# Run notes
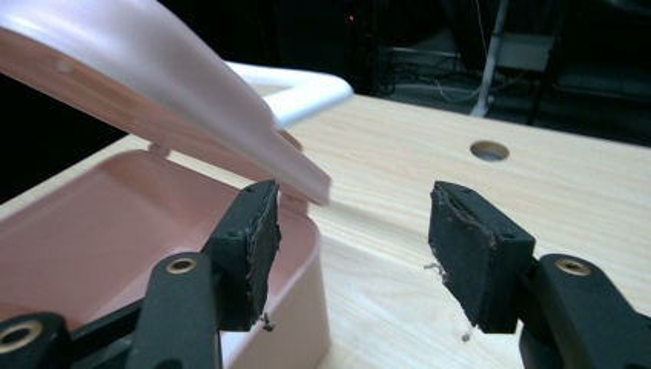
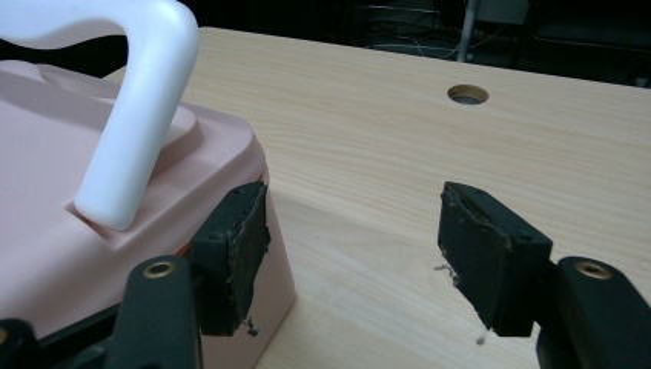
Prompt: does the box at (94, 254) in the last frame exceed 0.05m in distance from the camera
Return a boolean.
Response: true

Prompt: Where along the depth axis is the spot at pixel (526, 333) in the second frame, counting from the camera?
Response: 0.074m

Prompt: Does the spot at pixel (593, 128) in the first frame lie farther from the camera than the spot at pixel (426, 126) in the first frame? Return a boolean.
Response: true

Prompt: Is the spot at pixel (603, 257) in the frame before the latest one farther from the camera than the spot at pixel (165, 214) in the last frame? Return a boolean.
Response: true

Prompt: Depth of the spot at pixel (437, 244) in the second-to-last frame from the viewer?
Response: 0.097m

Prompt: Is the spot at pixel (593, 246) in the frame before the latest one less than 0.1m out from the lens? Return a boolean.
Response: false

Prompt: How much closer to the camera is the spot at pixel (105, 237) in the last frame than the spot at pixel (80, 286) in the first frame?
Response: 0.172m

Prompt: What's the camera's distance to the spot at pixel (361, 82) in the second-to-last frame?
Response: 1.937m

